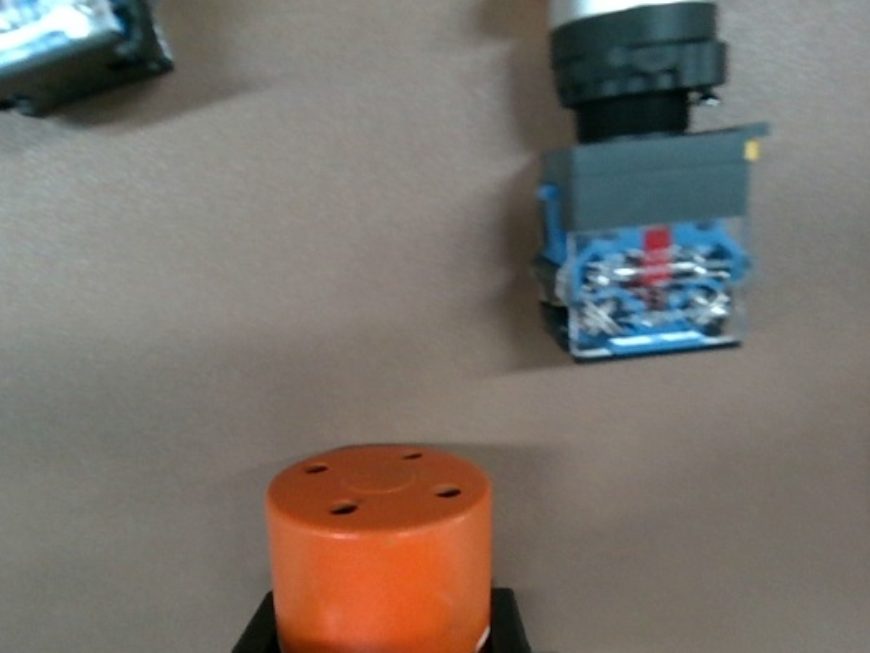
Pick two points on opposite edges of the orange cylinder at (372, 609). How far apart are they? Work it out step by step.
Real size ≈ 4.1 cm
Endpoints: (275, 609), (488, 609)
Size in the image = 488 − 275 = 213 px
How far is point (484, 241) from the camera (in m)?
0.140
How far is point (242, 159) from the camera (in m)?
0.133
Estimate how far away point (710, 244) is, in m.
0.115
